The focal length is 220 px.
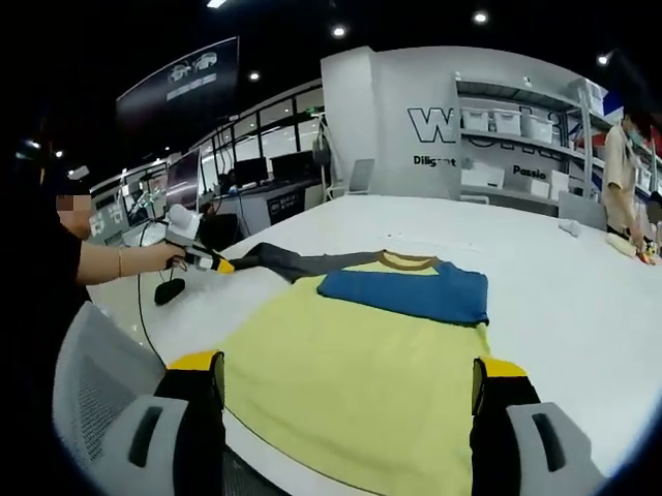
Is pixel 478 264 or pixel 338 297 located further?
pixel 478 264

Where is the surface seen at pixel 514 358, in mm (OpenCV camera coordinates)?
(220, 128, 193)

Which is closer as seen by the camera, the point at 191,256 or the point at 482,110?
the point at 191,256

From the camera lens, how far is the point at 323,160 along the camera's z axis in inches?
97.64

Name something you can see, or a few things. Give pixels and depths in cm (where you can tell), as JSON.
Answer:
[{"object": "shirt", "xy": [351, 357], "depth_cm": 24.9}, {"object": "table", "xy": [559, 279]}]

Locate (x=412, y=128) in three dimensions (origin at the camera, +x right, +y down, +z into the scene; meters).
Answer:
(0.843, -1.592, 2.223)

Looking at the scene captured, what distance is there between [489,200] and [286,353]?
2.107 metres

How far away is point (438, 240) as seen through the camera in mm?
548

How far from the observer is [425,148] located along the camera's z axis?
2267 millimetres

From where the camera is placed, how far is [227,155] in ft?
13.978

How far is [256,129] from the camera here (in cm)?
368.4

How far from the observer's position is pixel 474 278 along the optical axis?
13.90 inches

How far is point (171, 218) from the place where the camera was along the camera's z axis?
0.320 metres

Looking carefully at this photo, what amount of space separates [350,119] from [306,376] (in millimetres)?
2728

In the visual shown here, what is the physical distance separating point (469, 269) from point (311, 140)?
12.078 feet

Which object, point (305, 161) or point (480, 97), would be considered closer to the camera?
point (480, 97)

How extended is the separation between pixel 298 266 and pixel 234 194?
7.811 ft

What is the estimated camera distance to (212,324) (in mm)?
318
